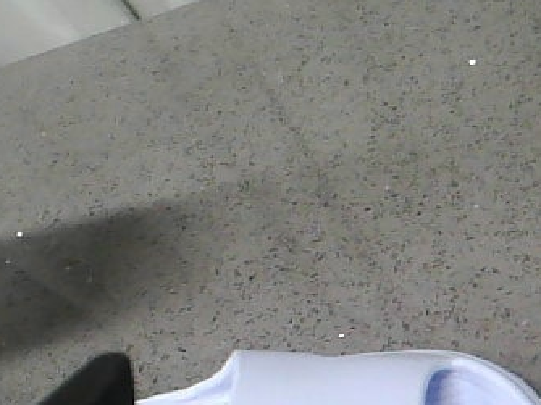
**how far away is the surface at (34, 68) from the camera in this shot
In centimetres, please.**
approximately 72.4cm

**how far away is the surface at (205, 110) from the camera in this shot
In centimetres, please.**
approximately 55.9cm

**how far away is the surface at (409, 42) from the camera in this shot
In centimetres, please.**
approximately 50.3cm

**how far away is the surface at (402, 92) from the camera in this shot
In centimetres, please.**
approximately 47.4cm

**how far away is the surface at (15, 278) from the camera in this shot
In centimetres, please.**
approximately 53.2cm

